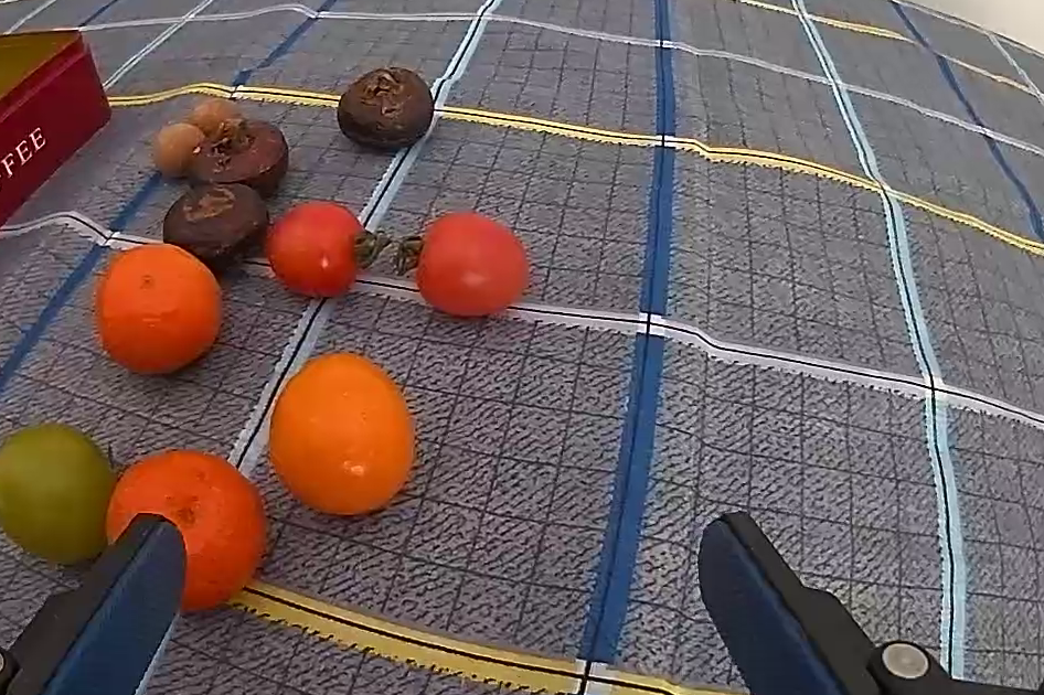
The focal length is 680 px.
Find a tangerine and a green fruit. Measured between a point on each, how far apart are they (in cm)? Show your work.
Tangerine: pixel (339, 426), depth ≈ 15.5 cm
Green fruit: pixel (51, 480), depth ≈ 14.6 cm
Offset in the image plane ≈ 7.5 cm
Depth offset = 15.5 − 14.6 = 0.9 cm
Total distance = √(offset in the image plane² + depth offset²) = √(7.5² + 0.9²) = 7.6 cm
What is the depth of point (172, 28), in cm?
39.9
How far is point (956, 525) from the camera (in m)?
0.15
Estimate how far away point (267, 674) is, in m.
0.14
